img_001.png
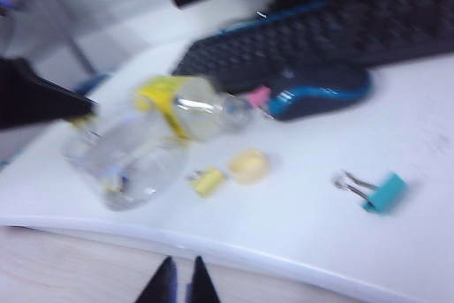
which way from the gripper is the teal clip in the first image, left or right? right
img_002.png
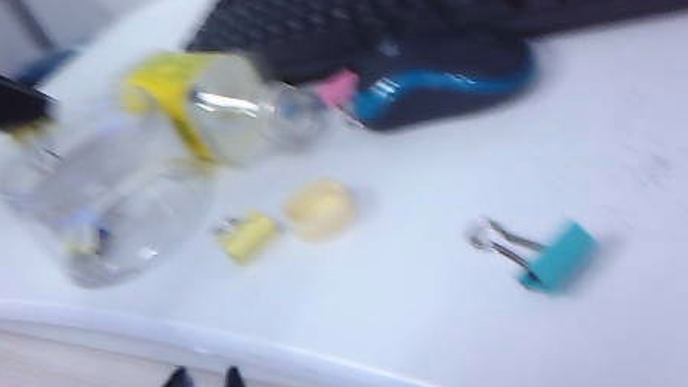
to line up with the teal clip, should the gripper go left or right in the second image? right
